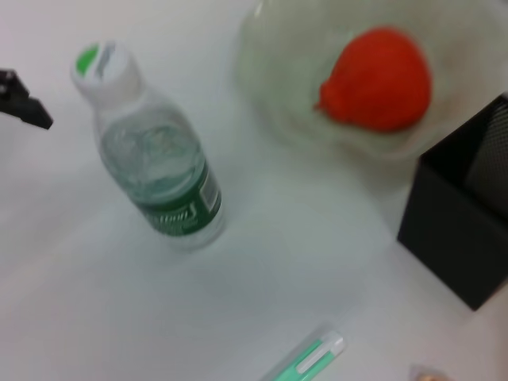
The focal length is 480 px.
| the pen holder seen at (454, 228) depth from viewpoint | 28 cm. |
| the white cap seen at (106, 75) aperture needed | 3 cm. |
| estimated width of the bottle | 6 cm. |
